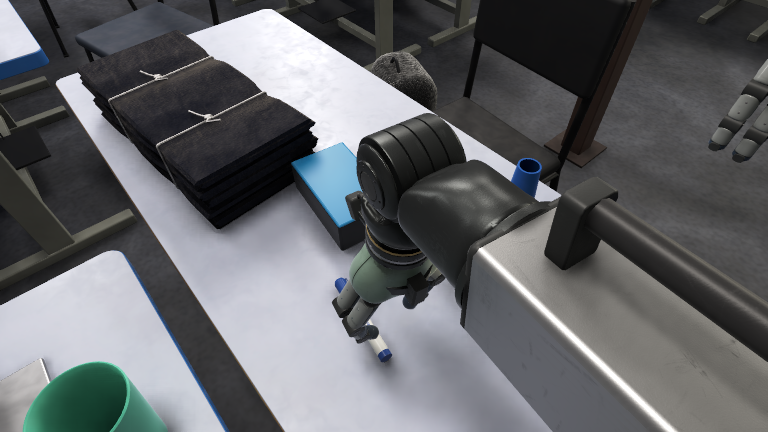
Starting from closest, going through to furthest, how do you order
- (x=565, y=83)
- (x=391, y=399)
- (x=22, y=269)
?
1. (x=391, y=399)
2. (x=565, y=83)
3. (x=22, y=269)

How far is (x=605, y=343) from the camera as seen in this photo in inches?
6.73

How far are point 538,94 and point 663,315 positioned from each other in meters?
2.31

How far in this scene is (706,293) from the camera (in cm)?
14.5

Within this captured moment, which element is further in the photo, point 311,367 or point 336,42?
point 336,42

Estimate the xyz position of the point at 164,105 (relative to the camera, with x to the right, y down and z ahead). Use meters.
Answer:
(-0.376, -0.189, 0.774)

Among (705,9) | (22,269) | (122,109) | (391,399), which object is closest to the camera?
(391,399)

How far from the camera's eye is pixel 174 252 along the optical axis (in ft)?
2.31

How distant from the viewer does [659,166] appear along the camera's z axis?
1.93 m

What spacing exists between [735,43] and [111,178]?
3.36m

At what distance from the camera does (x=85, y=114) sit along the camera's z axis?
0.94m

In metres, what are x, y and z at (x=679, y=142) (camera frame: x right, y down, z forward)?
(1.328, -0.330, 2.030)

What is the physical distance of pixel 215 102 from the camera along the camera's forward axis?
0.79 meters

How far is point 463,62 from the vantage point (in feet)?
8.21

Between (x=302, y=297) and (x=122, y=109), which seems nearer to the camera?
(x=302, y=297)

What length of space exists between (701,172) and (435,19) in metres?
1.74

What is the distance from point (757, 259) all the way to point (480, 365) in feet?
5.19

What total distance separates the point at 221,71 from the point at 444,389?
0.68 metres

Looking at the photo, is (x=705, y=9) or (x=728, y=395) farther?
(x=705, y=9)

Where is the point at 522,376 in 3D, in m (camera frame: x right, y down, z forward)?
(0.066, 0.076, 0.215)

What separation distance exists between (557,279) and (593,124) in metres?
1.88

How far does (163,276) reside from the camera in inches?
62.45

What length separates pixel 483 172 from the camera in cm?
25.4
